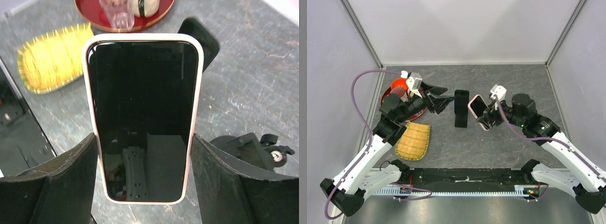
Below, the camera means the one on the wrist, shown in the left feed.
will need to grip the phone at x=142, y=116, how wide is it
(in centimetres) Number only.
7.5
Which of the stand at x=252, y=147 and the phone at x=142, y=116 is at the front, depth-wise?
phone
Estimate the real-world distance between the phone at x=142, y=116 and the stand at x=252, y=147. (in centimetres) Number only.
16.2
